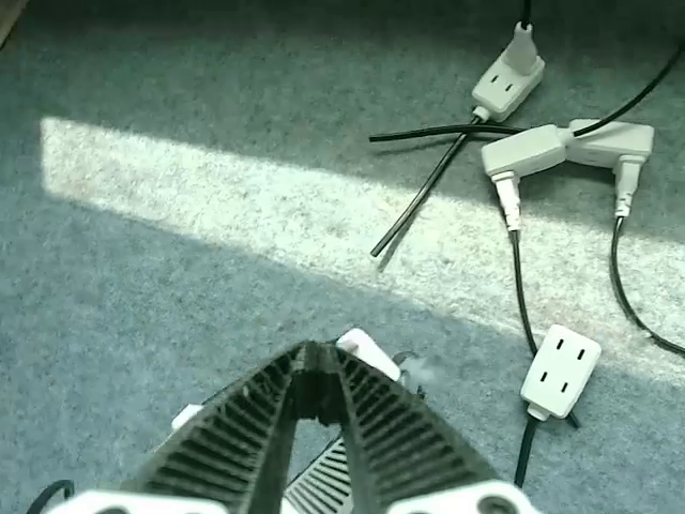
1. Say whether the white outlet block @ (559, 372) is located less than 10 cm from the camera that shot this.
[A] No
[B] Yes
A
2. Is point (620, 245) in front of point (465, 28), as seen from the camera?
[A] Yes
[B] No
A
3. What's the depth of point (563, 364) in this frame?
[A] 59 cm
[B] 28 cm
B
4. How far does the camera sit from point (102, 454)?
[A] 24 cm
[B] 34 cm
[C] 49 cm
B
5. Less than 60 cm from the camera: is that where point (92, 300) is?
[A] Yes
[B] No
A
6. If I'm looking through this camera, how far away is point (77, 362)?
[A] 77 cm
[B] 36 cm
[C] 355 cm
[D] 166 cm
B
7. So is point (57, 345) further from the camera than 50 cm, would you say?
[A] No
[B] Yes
A
